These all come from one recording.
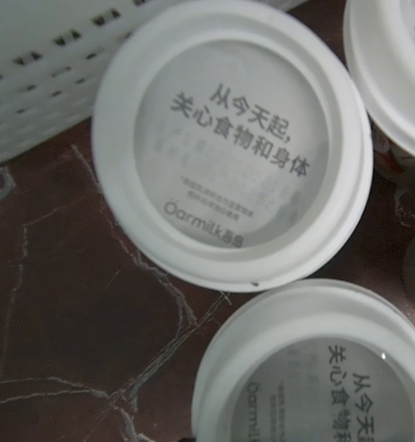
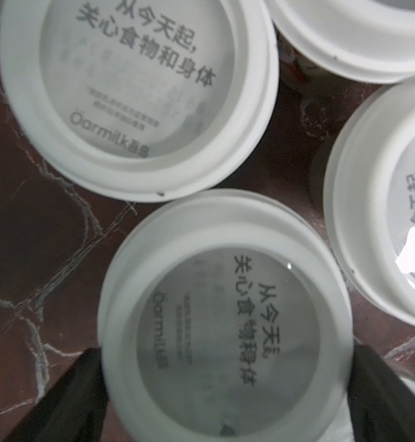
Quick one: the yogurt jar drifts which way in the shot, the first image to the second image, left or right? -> left
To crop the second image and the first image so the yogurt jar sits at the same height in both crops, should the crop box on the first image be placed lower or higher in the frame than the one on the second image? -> lower
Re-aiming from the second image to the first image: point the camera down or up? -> up
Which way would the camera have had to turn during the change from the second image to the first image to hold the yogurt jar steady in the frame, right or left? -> right
